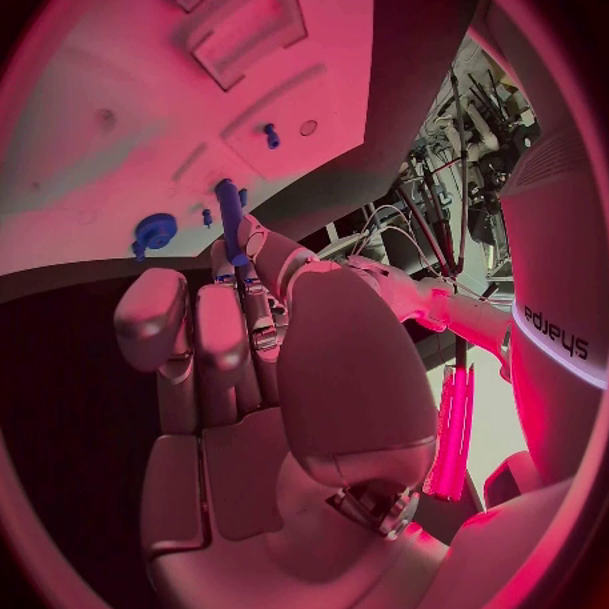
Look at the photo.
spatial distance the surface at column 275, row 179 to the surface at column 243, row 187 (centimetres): 5.4
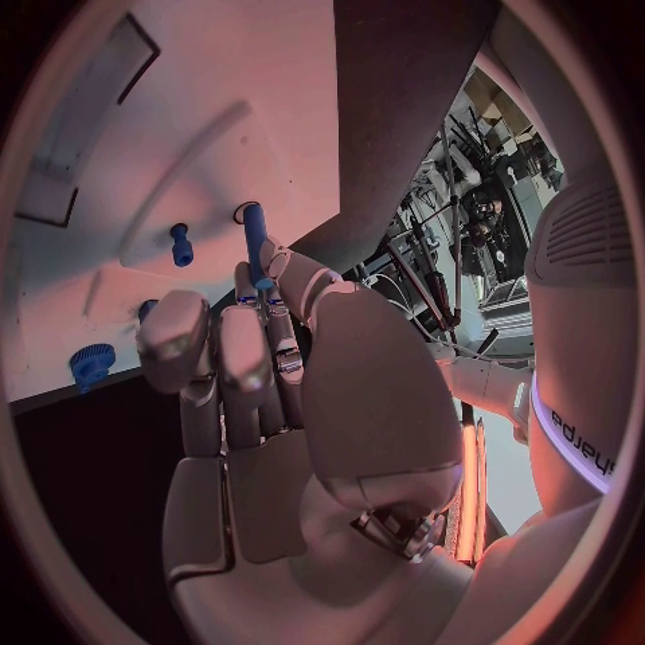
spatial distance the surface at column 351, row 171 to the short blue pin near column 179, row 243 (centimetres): 16.2
